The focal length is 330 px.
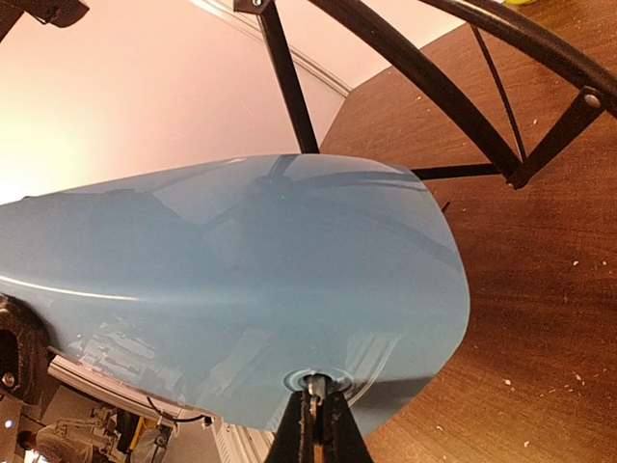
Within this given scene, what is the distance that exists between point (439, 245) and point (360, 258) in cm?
2.7

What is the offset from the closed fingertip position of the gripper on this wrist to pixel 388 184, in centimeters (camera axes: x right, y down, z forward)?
(2.4, -7.0, 1.7)

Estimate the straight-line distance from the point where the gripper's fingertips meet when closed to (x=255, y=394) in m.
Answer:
0.021

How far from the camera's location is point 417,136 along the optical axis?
0.422 metres

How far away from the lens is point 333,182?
106 mm

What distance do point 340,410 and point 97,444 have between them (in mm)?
1513

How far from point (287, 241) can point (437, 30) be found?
642mm

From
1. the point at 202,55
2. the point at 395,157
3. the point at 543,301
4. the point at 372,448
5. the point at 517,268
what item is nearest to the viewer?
the point at 543,301

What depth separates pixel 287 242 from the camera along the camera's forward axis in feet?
0.282

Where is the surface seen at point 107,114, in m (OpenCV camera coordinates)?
(-0.483, -0.270, 0.632)

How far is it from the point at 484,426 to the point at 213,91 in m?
0.825

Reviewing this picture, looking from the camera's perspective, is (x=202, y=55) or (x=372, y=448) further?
(x=202, y=55)

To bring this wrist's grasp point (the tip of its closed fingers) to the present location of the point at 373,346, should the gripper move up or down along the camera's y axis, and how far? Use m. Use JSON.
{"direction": "up", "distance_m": 0.023}

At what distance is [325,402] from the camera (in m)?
0.081

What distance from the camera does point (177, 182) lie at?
0.104 metres

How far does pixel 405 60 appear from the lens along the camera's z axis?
0.170 m

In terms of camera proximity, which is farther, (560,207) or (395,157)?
(395,157)

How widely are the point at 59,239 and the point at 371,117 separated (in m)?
0.594

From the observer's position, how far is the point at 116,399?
2.099 ft

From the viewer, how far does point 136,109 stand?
0.661 m

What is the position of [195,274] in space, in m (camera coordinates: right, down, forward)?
(-0.030, 0.011, 0.078)

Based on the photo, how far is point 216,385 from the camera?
0.313 ft

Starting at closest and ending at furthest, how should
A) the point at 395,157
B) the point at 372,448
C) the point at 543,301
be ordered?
1. the point at 543,301
2. the point at 372,448
3. the point at 395,157

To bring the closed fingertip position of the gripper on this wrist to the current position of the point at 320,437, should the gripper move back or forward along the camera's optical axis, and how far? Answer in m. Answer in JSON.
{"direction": "back", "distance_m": 0.021}

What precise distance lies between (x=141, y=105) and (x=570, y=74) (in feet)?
2.643

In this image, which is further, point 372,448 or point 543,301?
point 372,448

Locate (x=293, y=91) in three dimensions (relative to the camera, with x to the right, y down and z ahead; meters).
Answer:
(-0.013, -0.088, 0.196)
